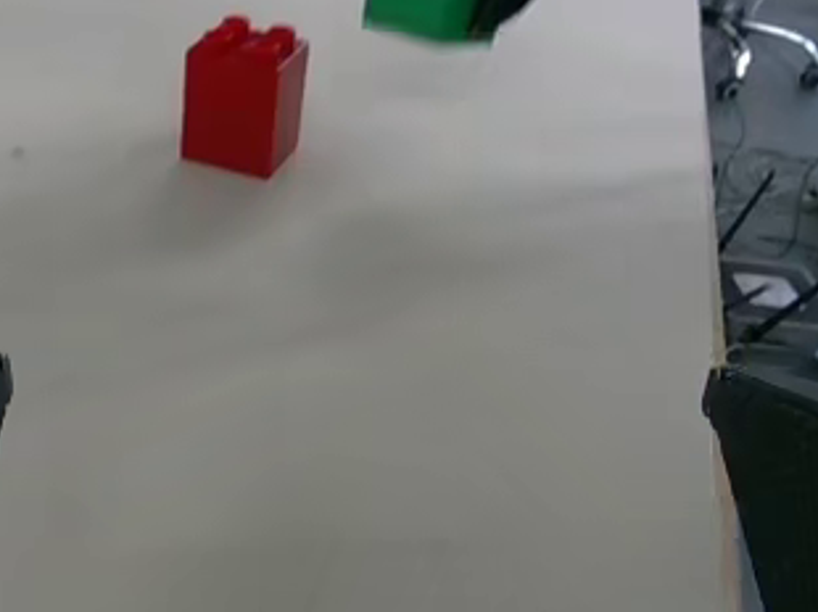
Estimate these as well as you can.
If this photo were rotated 90 degrees counterclockwise, would the red cube @ (x=244, y=91) end up nearer the top or bottom?
Options: bottom | top
bottom
Which vertical edge of the frame is the closest one to the red cube @ (x=244, y=91), left or right?
Options: right | left
left
